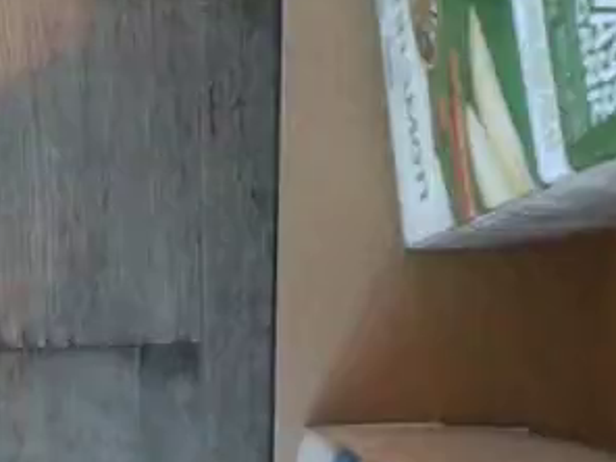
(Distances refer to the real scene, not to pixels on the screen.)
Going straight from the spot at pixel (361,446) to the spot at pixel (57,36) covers 23.2 centimeters.
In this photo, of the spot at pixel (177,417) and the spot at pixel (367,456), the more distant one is the spot at pixel (177,417).
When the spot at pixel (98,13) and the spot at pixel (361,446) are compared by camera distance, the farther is the spot at pixel (98,13).
